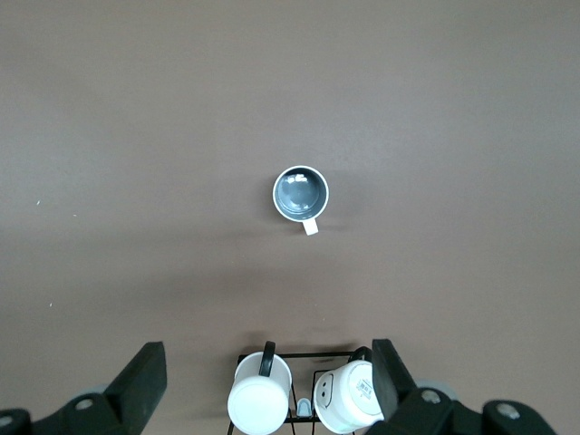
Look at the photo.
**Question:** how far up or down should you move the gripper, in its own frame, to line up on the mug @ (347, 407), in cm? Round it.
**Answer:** In gripper coordinates, the vertical correction needed to align with the mug @ (347, 407) is 24 cm down.

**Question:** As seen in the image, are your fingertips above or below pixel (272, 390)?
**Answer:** In the image, the fingertips are above pixel (272, 390).

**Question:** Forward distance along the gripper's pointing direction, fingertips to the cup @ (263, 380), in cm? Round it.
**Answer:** In the pointing direction, the distance still to close between the jaws and the cup @ (263, 380) is 31 cm.

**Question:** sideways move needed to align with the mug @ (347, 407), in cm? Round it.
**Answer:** Centering the tool tip on the mug @ (347, 407) calls for a sideways translation of 9 cm right.

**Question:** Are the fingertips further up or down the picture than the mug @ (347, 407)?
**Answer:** The fingertips are further up in the picture.

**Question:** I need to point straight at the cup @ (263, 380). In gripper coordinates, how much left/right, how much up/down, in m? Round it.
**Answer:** Aligning the claw with the cup @ (263, 380) in gripper coordinates takes 0.03 m left and 0.21 m down.

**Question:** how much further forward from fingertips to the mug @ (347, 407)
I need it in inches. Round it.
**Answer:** To be level with the mug @ (347, 407), the gripper must still advance 11 in.

